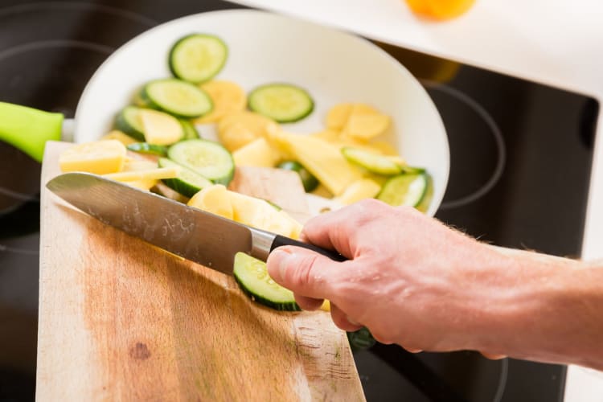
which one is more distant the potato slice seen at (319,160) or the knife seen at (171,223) The potato slice is the more distant one.
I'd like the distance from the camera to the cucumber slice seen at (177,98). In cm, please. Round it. 82 cm, roughly.
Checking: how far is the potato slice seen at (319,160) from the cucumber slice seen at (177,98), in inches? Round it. Around 5 in, point to point.
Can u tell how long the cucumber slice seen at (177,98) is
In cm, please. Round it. Around 6 cm long.
